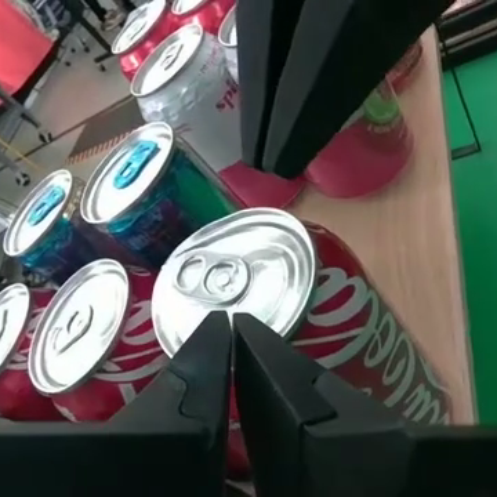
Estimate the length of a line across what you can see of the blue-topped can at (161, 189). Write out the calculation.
Physical size ~ 4.6 cm
Edges: (112, 238), (196, 157)
Apparent size = sqrt((196 - 112)**2 + (238 - 157)**2) = 117 px
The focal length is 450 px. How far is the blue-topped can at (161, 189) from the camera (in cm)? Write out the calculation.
Distance from the camera = focal length * physical size / apparent size = 450 * 4.6 / 117 = 17.7 cm
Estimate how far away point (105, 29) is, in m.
4.086
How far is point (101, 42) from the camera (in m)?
3.945
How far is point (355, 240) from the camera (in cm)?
25.8
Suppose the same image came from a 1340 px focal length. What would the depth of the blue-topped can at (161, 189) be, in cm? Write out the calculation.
Distance from the camera = focal length * physical size / apparent size = 1340 * 4.6 / 117 = 52.7 cm
